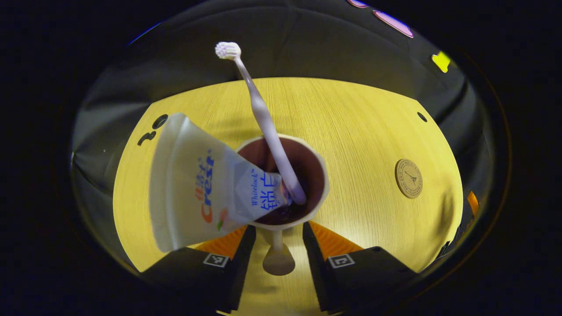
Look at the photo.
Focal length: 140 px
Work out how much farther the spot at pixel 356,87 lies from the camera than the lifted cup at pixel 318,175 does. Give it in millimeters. ~201 millimeters.
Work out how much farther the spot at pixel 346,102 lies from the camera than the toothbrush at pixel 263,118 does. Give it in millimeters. ~171 millimeters.
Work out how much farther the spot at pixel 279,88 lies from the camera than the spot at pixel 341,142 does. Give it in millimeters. ~66 millimeters.
